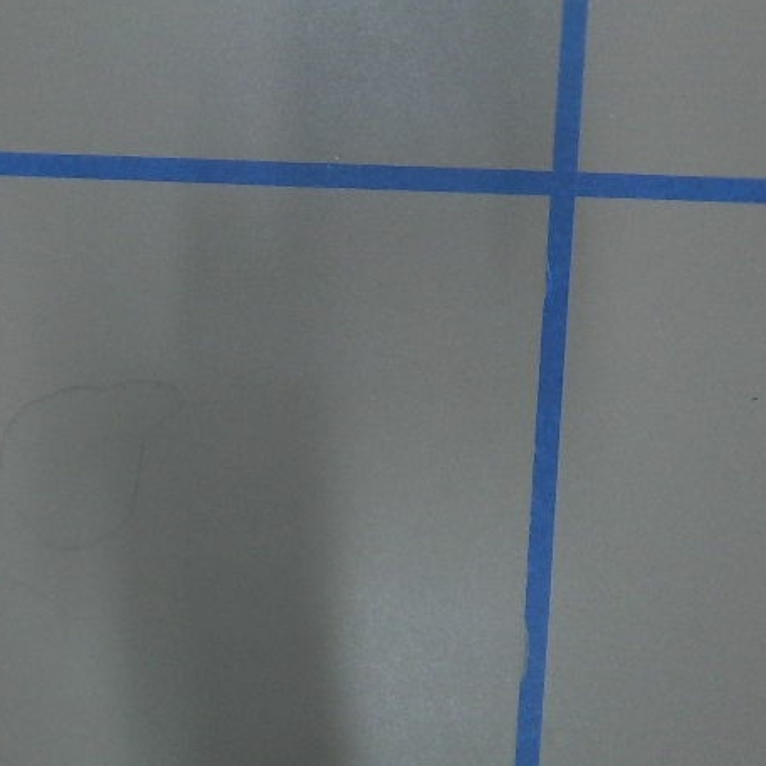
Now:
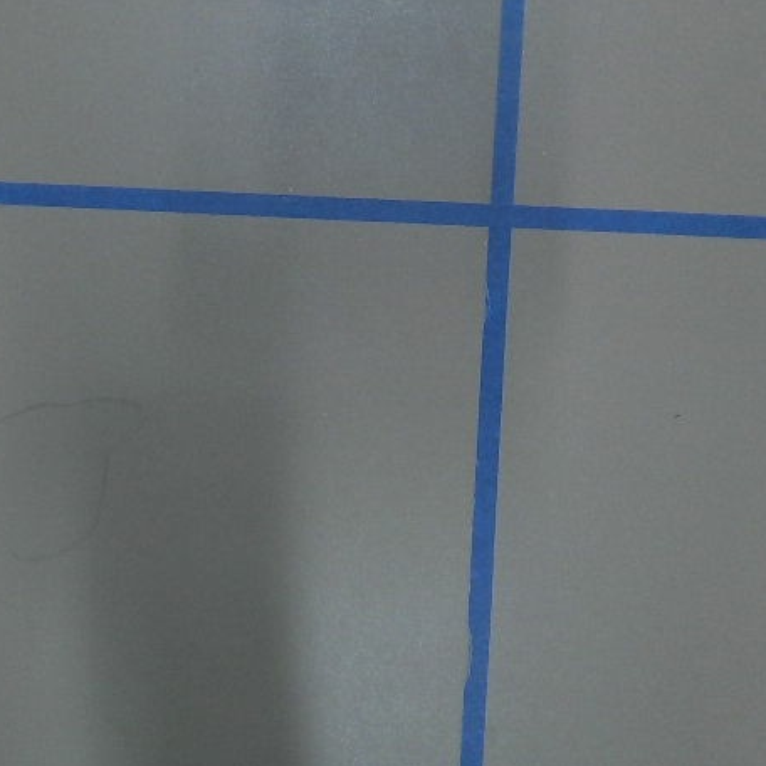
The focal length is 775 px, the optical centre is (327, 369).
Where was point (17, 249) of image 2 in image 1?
[47, 223]
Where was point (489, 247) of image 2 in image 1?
[551, 218]
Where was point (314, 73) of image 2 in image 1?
[362, 30]
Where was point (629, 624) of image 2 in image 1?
[697, 621]
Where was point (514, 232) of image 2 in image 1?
[578, 201]
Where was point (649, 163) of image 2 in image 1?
[725, 126]
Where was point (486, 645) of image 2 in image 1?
[543, 643]
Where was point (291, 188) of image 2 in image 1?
[337, 156]
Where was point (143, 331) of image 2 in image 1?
[180, 310]
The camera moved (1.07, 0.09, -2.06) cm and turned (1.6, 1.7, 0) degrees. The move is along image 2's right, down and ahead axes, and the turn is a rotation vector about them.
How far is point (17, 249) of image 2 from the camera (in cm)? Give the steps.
In image 1: (47, 223)
Lens distortion: small
Corrected for the turn = (47, 223) rotated by (-1.6, -1.7, 0) degrees = (22, 244)
Disparity in x = 22 - 17 = 5 px, too small to triangulate
Depth by eye ≈ 34.6 cm
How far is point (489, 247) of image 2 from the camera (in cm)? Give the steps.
In image 1: (551, 218)
Lens distortion: small
Corrected for the turn = (551, 218) rotated by (-1.6, -1.7, 0) degrees = (525, 241)
Disparity in x = 525 - 489 = 36 px
Pixels from centre = 525 - 327 = 198 px
Depth = (focal length × move right - pixels from centre × move ahead) / disparity = (775 × 1.07 - 198 × (-2.06)) / 36 = (829.25 - (-407.88)) / 36 = 1237.13 / 36 = 34.4 cm
